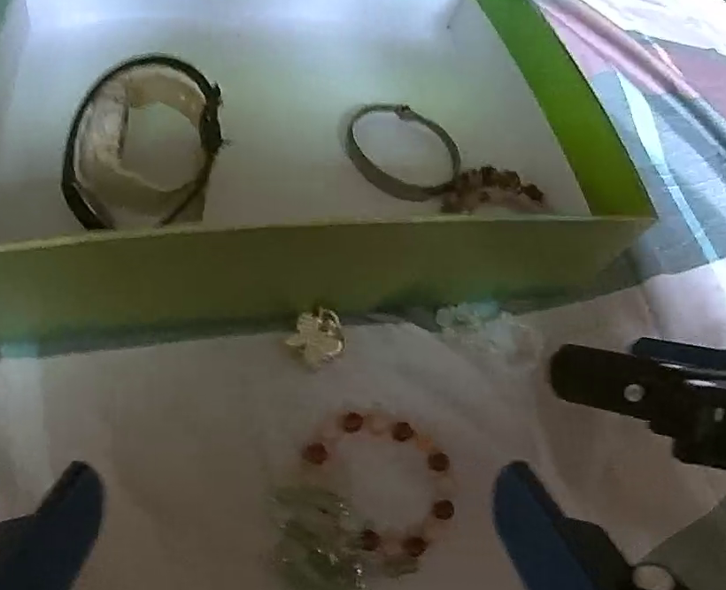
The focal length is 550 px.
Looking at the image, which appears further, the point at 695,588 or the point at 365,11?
the point at 365,11

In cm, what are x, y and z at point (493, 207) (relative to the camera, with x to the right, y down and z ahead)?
(6.7, -4.4, 26.9)

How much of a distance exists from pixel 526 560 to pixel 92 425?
0.506ft

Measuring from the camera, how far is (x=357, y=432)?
0.669 feet

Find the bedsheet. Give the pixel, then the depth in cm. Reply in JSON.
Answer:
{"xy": [138, 430], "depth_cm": 18.1}

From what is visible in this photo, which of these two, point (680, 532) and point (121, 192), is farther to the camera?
point (680, 532)

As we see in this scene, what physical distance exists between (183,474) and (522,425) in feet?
0.46

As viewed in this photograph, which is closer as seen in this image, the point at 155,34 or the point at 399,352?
the point at 399,352

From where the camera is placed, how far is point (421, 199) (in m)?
0.26

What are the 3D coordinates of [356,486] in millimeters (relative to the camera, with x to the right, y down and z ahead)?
(-1, 71, 194)

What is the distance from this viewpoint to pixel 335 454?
0.20 meters

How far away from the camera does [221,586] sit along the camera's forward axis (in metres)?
0.16

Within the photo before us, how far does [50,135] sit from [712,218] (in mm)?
426

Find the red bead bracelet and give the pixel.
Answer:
[390, 487]

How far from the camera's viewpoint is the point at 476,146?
0.29 meters

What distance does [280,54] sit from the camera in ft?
0.93

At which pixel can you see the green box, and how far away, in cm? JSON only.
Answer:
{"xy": [271, 279], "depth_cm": 18.0}

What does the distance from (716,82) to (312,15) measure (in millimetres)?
456

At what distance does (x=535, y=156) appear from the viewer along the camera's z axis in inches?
10.88

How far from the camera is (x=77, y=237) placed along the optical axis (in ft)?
0.43
